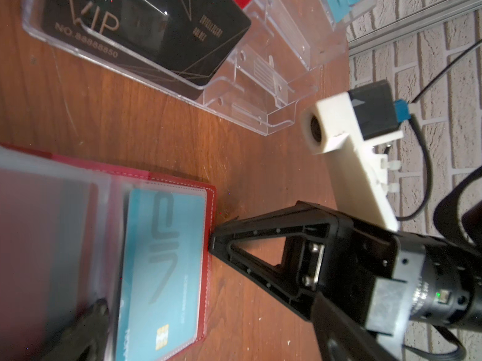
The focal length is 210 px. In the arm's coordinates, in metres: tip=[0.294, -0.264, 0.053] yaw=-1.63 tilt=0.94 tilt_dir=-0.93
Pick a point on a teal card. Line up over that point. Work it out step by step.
Teal card: at (164, 237)
Going straight down, the gripper lands at: (166, 289)
Offset right in the image ≈ -0.003 m
Offset up in the image ≈ 0.028 m
Image right, in the arm's axes = (cos(yaw), sin(yaw)) = (cos(-1.63), sin(-1.63)) = (-0.059, -0.998)
Image up, in the arm's axes = (-sin(yaw), cos(yaw)) = (0.998, -0.059)
Move = offset right * image right + offset up * image up = -0.003 * (-0.059, -0.998) + 0.028 * (0.998, -0.059) = (0.028, 0.001) m
Target = tip + move = (0.294, -0.264) + (0.028, 0.001) = (0.322, -0.263) m
Length of the move = sqrt(0.028^2 + 0.001^2) = 0.028 m
Lined up to begin with (within 0.02 m)? 0.028 >= 0.02, so no
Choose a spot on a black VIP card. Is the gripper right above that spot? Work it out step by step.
Black VIP card: at (185, 33)
Going straight down, the gripper lands at: (166, 289)
Offset right in the image ≈ -0.008 m (as if seen from straight overhead; perspective puts the point's pixel right of the landing spot)
Offset up in the image ≈ 0.125 m
Image right, in the arm's axes = (cos(yaw), sin(yaw)) = (cos(-1.63), sin(-1.63)) = (-0.059, -0.998)
Image up, in the arm's axes = (-sin(yaw), cos(yaw)) = (0.998, -0.059)
Move = offset right * image right + offset up * image up = -0.008 * (-0.059, -0.998) + 0.125 * (0.998, -0.059) = (0.125, 0.001) m
Target = tip + move = (0.294, -0.264) + (0.125, 0.001) = (0.419, -0.263) m
Length of the move = sqrt(0.125^2 + 0.001^2) = 0.125 m
Lined up (within 0.02 m)? 0.125 >= 0.02, so no
